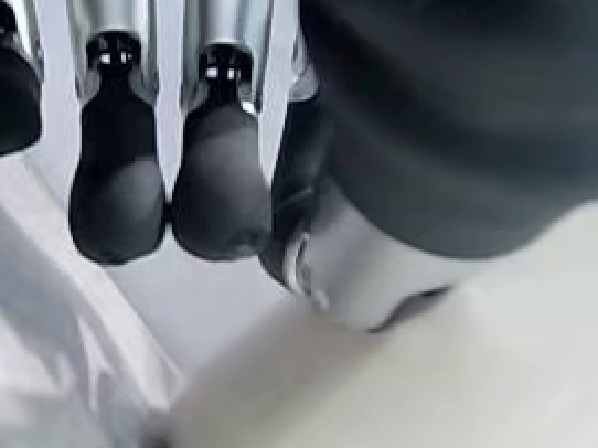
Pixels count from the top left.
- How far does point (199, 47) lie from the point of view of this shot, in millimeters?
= 129
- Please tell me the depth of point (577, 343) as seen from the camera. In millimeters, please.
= 121
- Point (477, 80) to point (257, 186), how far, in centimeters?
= 6.2
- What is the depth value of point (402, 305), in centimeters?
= 13.2
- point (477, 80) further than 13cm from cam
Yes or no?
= no
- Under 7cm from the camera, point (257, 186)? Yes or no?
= no
